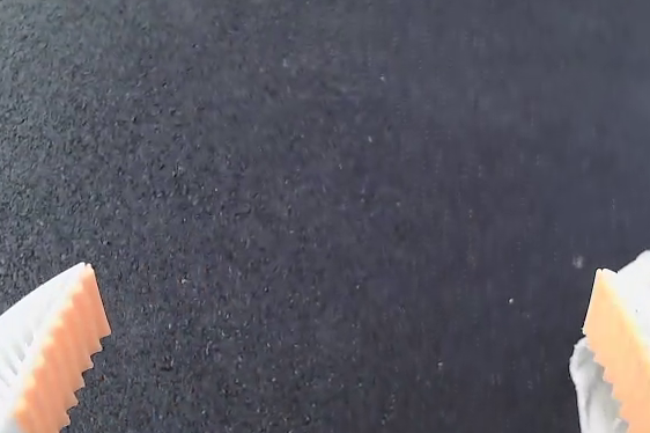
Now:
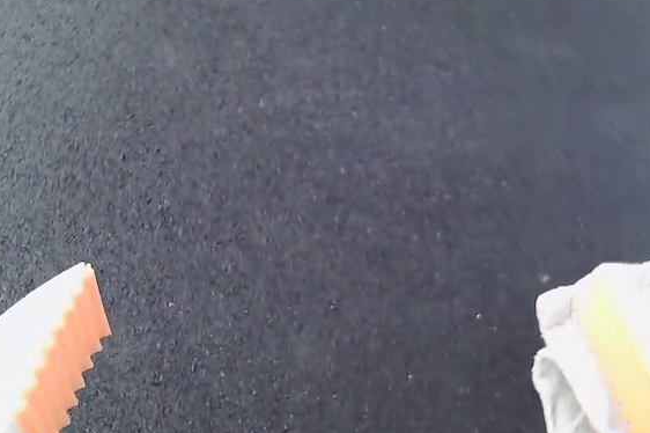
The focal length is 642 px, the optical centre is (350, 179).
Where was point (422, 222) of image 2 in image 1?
[454, 198]
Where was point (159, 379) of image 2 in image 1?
[170, 363]
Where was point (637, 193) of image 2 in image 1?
out of view
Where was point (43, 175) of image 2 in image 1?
[47, 137]
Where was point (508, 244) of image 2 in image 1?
[542, 224]
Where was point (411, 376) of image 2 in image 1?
[441, 364]
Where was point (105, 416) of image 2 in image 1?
[112, 404]
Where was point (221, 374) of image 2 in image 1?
[238, 359]
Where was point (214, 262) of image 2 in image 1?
[232, 234]
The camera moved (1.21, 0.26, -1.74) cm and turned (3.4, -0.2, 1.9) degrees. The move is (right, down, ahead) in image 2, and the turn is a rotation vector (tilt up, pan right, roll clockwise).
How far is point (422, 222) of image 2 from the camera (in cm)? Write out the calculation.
Same point in image 1: (454, 198)
Lens distortion: small
Without the rotation = (454, 198) rotated by (-3.4, 0.2, -1.9) degrees = (458, 233)
Disparity in x = 458 - 422 = 36 px
Pixels from centre = 458 - 350 = 108 px
Depth = (focal length * move right - pixels from centre * move ahead) / disparity = (642 * 1.21 - 108 * (-1.74)) / 36 = (776.82 - (-187.92)) / 36 = 964.74 / 36 = 26.8 cm
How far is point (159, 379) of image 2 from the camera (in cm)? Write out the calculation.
Same point in image 1: (170, 363)
Lens distortion: too large to triangulate
Depth: about 21.3 cm
